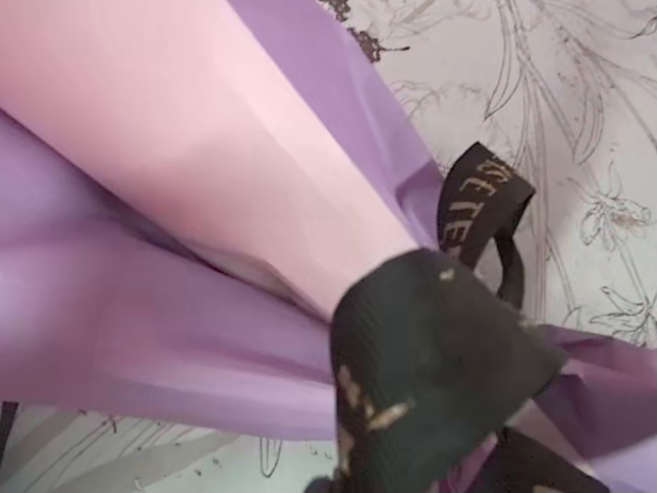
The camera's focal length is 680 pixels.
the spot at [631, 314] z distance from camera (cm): 28.1
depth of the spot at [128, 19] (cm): 15.6
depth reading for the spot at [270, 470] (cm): 22.8
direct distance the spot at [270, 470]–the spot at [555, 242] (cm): 14.3
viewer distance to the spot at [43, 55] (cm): 16.8
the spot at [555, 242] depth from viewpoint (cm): 28.7
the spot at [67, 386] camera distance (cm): 17.0
